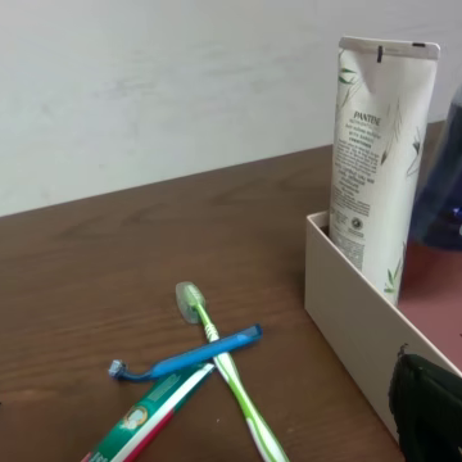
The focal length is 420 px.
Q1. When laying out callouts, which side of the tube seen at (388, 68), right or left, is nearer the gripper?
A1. left

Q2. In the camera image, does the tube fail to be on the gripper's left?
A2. yes

